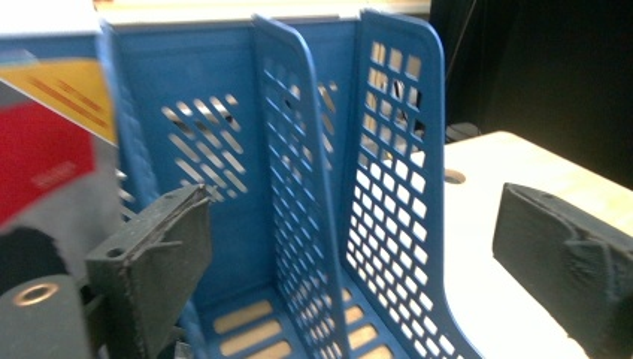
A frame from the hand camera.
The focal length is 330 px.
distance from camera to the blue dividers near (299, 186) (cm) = 20.6
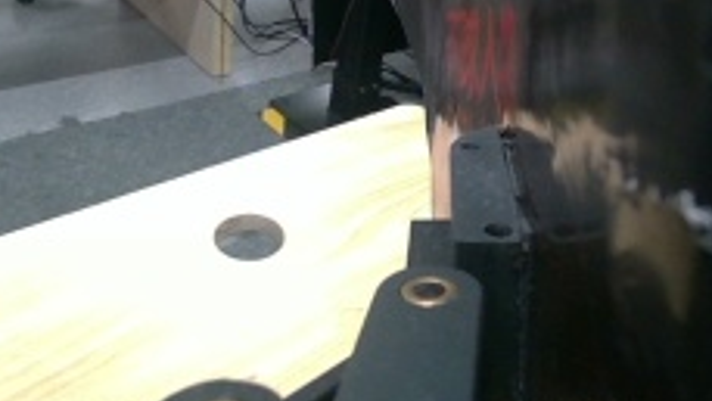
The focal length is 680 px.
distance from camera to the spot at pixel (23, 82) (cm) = 174.1
